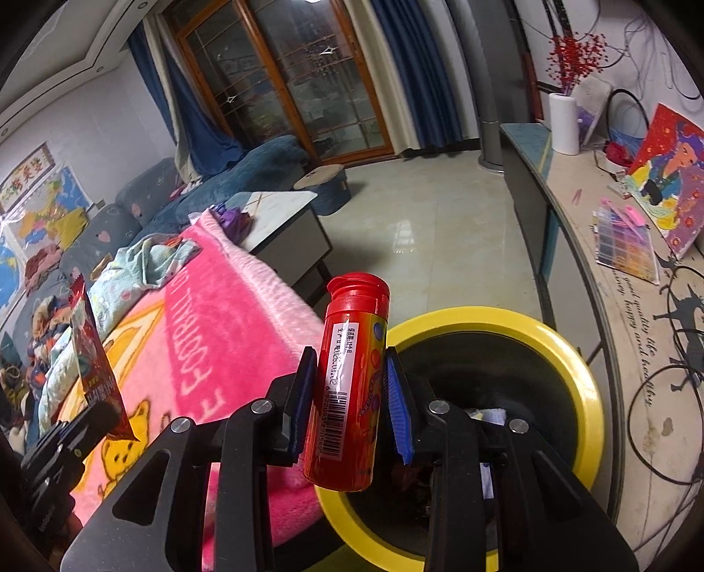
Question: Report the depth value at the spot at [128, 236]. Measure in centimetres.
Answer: Roughly 200.9 centimetres from the viewpoint.

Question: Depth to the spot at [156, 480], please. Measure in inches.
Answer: Estimated at 1.7 inches.

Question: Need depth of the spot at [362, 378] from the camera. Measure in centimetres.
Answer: Somewhere near 10.2 centimetres.

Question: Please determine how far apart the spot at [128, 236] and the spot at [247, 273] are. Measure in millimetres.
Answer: Best guess: 2678 millimetres.

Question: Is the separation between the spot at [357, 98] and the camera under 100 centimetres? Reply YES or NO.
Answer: NO

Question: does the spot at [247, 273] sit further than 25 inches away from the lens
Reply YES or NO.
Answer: NO

